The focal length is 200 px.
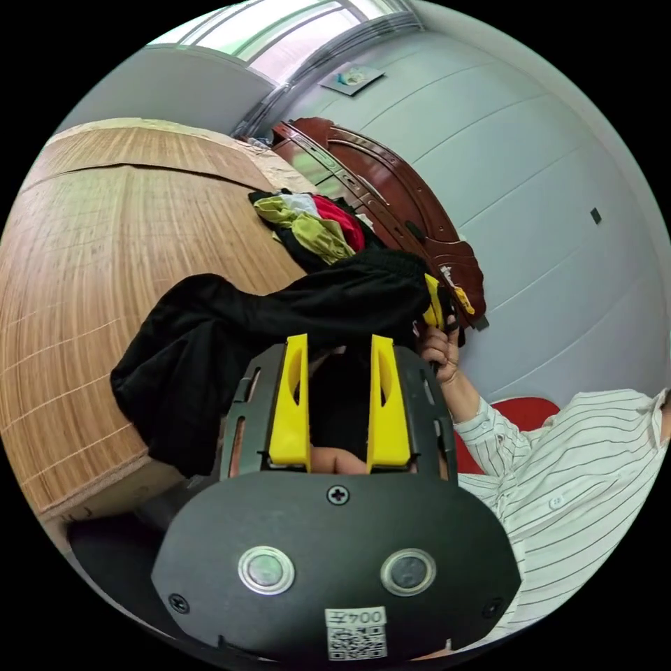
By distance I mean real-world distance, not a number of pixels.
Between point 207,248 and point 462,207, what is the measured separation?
156.0 centimetres

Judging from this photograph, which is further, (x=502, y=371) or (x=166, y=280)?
(x=502, y=371)

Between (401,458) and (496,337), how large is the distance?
1735mm

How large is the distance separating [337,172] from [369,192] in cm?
31.2

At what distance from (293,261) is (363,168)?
1.28m

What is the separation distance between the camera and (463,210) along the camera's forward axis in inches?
41.43

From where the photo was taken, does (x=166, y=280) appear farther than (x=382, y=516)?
Yes

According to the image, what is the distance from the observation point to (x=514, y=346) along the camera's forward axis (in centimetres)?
121.0

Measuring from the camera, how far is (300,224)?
599 millimetres

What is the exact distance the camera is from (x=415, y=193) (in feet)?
3.61

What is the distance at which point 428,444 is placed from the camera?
6.4 cm

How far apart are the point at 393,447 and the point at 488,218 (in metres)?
1.68

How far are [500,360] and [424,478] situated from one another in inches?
71.80

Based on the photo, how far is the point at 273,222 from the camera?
0.59 meters

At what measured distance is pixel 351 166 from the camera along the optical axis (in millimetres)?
1185

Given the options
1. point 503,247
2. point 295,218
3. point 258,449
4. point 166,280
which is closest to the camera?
point 258,449

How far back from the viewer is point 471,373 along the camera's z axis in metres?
1.46

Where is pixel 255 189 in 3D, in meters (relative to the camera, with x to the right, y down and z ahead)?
(-0.365, -0.676, 0.678)

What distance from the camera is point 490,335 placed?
129.1 cm

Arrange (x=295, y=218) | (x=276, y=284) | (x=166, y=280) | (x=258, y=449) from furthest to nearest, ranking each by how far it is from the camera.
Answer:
(x=295, y=218) > (x=276, y=284) > (x=166, y=280) > (x=258, y=449)

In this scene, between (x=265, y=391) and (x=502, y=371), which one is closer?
(x=265, y=391)

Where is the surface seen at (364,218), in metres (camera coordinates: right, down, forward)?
(0.161, -0.741, 1.045)

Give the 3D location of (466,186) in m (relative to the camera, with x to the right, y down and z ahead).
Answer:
(0.927, -1.118, 0.965)
